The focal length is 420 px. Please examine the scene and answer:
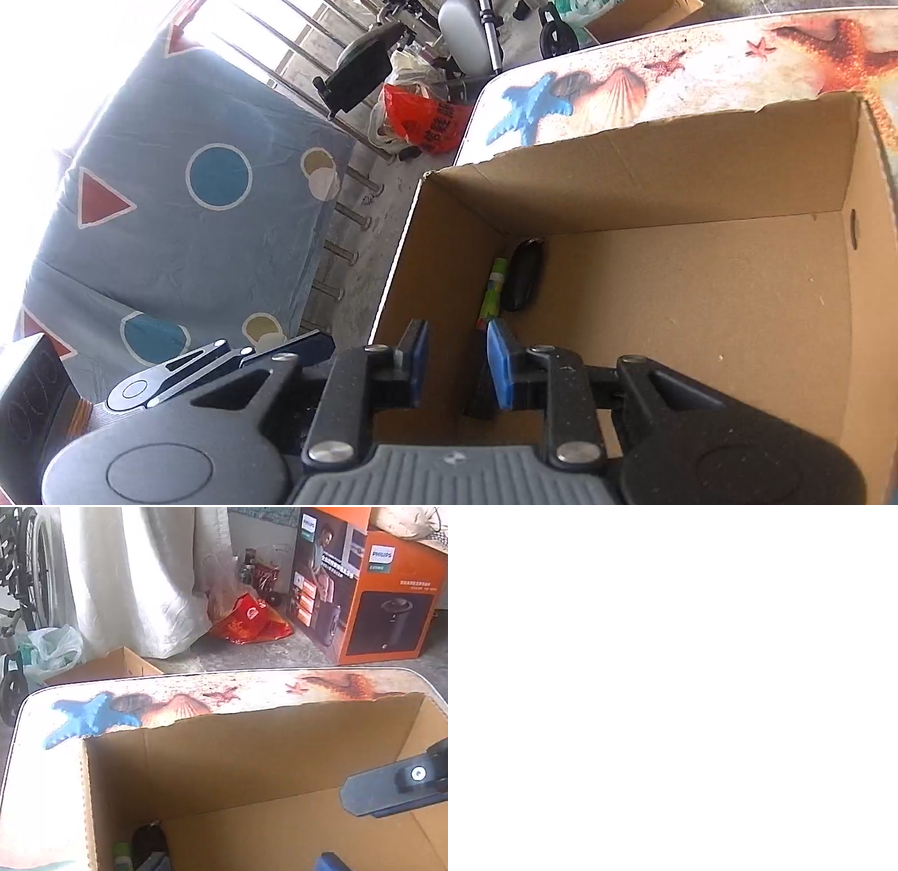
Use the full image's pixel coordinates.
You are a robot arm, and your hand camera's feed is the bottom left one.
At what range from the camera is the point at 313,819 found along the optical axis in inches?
15.68

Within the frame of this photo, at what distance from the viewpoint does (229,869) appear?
348 mm

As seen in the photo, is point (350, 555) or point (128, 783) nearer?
point (128, 783)

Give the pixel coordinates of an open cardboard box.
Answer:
(353, 740)

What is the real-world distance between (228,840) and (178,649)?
1153mm

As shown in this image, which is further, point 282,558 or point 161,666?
point 282,558

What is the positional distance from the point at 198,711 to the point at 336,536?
1164mm

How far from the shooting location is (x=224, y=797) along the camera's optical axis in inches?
15.56

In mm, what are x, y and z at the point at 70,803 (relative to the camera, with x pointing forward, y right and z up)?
(394, -155, -111)

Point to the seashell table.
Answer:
(183, 706)

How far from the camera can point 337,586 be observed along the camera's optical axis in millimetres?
1491

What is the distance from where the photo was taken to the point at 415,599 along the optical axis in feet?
4.877

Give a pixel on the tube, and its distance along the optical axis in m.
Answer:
(123, 859), 0.332 m

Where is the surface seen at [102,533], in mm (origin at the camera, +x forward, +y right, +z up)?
(1181, -362, 481)

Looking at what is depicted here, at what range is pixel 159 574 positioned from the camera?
49.52 inches

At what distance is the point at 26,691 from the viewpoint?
1.229 meters

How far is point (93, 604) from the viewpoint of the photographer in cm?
127.7

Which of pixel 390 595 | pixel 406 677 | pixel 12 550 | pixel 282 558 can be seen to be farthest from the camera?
pixel 282 558

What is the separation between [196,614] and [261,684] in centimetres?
89.3

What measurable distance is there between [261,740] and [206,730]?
2.11 inches
